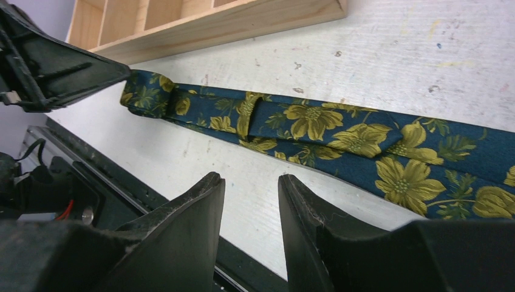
> tcp to the wooden tray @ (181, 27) along the approach axis, how far
No need to be exact.
190 mm
> Does reaching the wooden tray mean moving the hand left or right?
left
